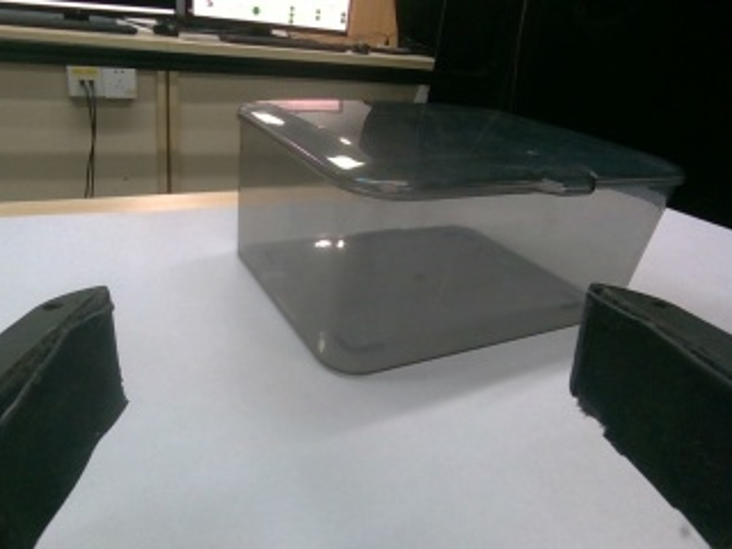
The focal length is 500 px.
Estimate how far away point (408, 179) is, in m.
0.208
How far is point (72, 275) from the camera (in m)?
0.310
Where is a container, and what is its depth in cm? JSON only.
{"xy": [449, 245], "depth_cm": 23.2}
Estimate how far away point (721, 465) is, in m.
0.064
